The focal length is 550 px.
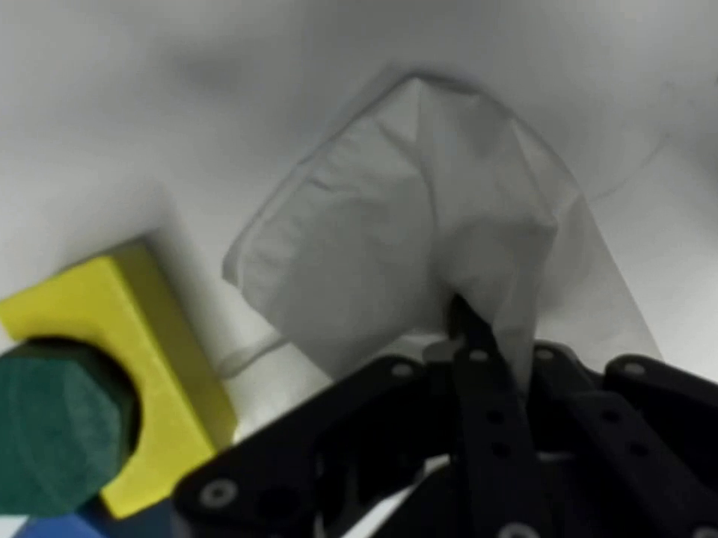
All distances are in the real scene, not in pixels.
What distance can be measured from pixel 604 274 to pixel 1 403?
0.530 ft

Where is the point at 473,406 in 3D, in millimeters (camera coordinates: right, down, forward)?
(21, 25, 100)

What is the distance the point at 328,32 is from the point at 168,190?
64 mm

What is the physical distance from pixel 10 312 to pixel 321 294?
3.01 inches

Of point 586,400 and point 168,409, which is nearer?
point 586,400

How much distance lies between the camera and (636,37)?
0.549 ft

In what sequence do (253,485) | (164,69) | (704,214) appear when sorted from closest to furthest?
(253,485) → (164,69) → (704,214)

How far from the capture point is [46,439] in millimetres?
126

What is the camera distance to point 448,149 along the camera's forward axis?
0.154 m

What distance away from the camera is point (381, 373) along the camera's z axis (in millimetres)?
118

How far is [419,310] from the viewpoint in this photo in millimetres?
158

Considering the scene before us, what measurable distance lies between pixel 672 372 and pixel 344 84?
113 mm

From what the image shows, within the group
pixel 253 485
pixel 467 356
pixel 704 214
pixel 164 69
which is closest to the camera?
pixel 253 485

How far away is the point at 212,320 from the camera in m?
0.166

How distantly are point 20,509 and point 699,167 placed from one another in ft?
0.696

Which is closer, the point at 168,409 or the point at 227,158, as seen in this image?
the point at 168,409

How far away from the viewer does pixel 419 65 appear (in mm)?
161

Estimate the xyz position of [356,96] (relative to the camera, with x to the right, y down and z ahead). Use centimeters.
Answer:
(-0.1, -5.0, 16.0)

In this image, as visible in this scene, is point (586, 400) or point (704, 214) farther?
point (704, 214)

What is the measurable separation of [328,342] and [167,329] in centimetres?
4.5

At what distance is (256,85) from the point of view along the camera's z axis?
15.7 cm

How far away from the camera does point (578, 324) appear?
0.158 m

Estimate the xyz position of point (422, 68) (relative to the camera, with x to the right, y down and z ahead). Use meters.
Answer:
(0.019, -0.059, 0.161)
